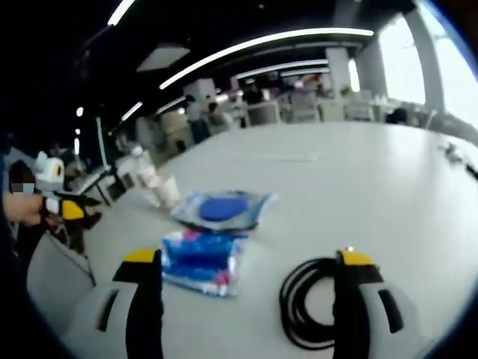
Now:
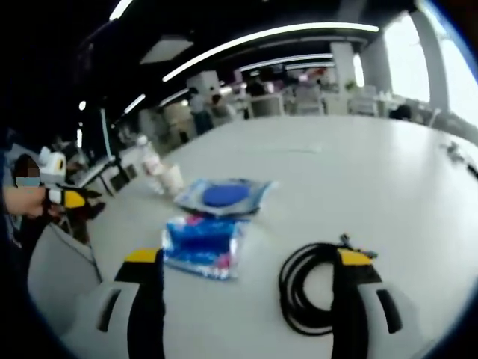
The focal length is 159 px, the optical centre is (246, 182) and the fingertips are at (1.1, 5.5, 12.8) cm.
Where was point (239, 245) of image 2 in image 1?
[237, 263]
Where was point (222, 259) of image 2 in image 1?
[221, 276]
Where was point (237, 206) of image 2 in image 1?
[235, 220]
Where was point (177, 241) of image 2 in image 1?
[174, 258]
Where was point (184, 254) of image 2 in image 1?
[182, 270]
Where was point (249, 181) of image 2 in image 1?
[246, 193]
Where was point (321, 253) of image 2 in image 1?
[322, 267]
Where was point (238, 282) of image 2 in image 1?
[238, 299]
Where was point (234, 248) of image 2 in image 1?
[232, 266]
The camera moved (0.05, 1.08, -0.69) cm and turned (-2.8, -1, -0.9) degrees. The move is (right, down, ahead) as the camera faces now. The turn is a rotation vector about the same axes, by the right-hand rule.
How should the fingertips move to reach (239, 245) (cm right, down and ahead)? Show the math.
Match in image 1: (237, 263)
Lens distortion: small
Without the rotation = (237, 263) rotated by (2.8, 1, 0.9) degrees = (239, 253)
Shift in y = 253 - 245 = 8 px, too small to triangulate
Estimated depth: about 22.0 cm
Right of the camera: about -1.1 cm
Down from the camera: about 9.4 cm
Offset = (right, down, depth) - fingertips = (-1.1, 9.4, 22.0) - (1.1, 5.5, 12.8) = (-2.2, 3.9, 9.2) cm
Between the fingers? no
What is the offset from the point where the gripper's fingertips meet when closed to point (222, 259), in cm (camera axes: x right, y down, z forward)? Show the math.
Match in image 1: (221, 276)
Lens distortion: too large to triangulate
Estimated depth: about 20.0 cm
Right of the camera: about -3.3 cm
Down from the camera: about 10.7 cm
Offset = (right, down, depth) - fingertips = (-3.3, 10.7, 20.0) - (1.1, 5.5, 12.8) = (-4.4, 5.2, 7.2) cm
Between the fingers? no
